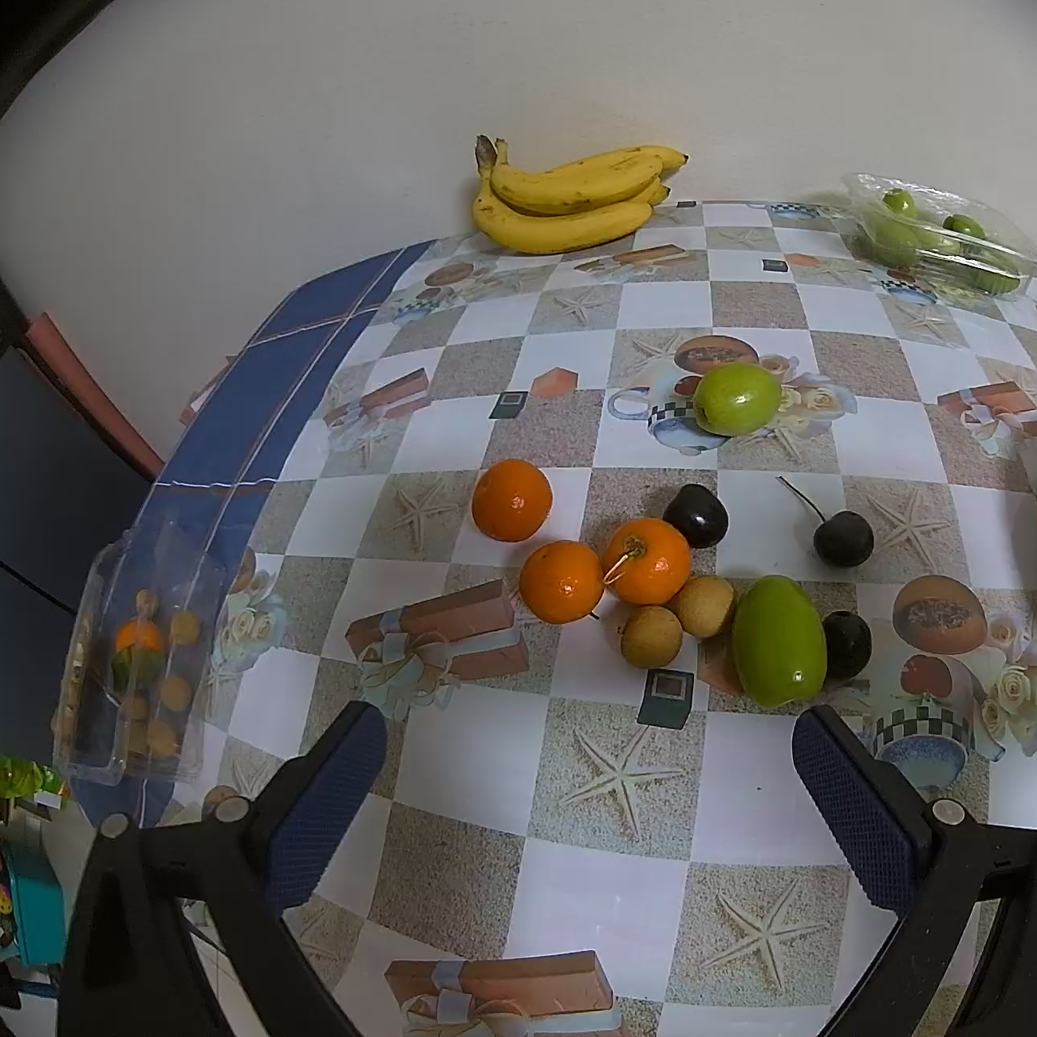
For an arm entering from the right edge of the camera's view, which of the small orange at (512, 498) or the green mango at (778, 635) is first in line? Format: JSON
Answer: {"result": "the green mango"}
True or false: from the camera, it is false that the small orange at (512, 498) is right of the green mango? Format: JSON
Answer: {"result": "true"}
